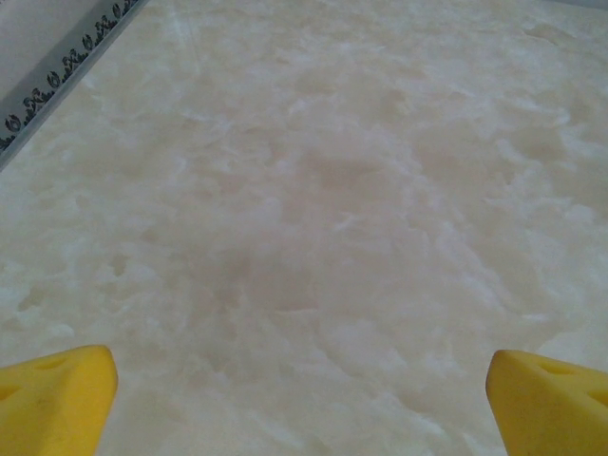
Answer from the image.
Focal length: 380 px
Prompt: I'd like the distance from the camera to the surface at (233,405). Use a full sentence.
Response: In camera coordinates, the surface at (233,405) has a depth of 180 mm.

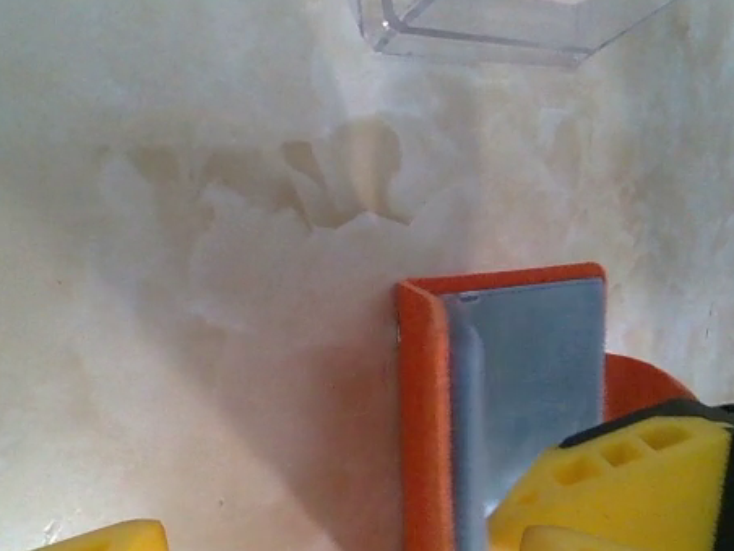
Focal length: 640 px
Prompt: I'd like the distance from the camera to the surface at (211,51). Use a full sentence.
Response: In camera coordinates, the surface at (211,51) has a depth of 134 mm.

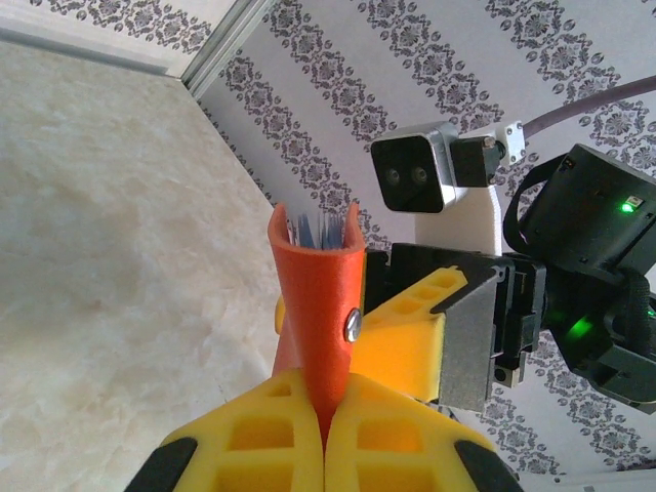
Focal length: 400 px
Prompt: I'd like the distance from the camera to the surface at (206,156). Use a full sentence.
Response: In camera coordinates, the surface at (206,156) has a depth of 645 mm.

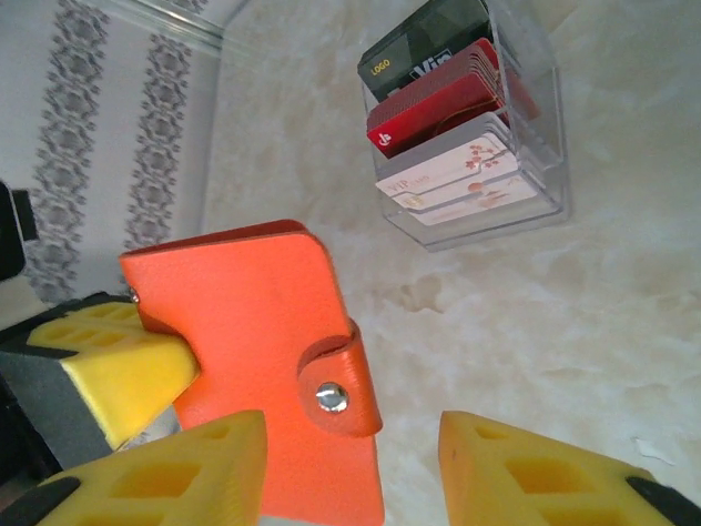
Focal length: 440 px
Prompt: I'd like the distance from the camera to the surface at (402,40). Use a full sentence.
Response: In camera coordinates, the surface at (402,40) has a depth of 253 mm.

